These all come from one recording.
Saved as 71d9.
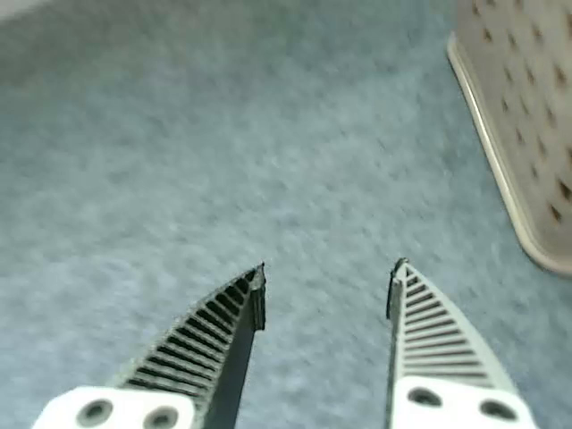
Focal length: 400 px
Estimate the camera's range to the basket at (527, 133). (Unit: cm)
14.1 cm.
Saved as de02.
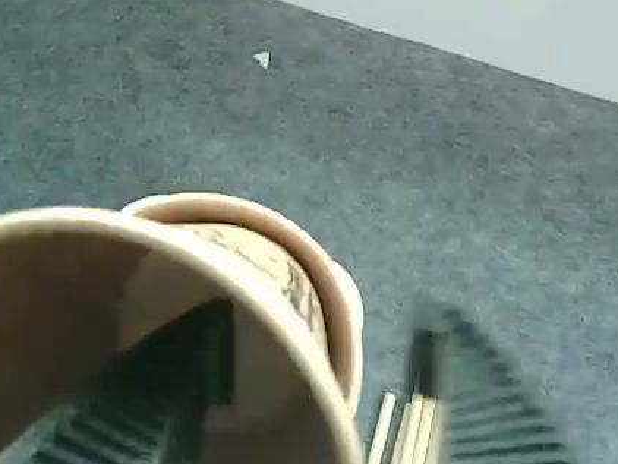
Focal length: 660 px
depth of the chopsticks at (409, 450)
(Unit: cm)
32.5 cm.
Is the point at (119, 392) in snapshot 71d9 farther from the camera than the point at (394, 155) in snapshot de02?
Nope.
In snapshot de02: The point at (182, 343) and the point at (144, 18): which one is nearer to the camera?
The point at (182, 343).
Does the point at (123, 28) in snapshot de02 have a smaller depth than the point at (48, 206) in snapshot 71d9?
Nope.
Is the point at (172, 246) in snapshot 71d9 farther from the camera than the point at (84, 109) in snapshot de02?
Nope.
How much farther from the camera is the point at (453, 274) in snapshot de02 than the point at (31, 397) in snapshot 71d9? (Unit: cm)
15.5 cm.
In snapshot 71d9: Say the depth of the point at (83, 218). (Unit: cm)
25.3 cm.
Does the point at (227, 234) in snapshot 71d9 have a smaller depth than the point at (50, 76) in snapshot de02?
Yep.
